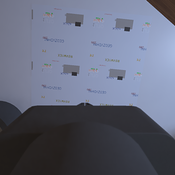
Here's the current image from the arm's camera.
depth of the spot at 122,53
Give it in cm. Estimated at 22.3 centimeters.
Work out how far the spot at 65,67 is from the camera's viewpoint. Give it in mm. Roughly 227 millimeters.
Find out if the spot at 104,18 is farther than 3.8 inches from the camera yes
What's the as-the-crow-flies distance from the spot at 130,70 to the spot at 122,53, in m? Roughly 0.035 meters in a straight line.
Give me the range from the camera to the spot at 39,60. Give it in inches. Roughly 8.8 inches.
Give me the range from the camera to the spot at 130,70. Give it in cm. About 22.9 centimeters.
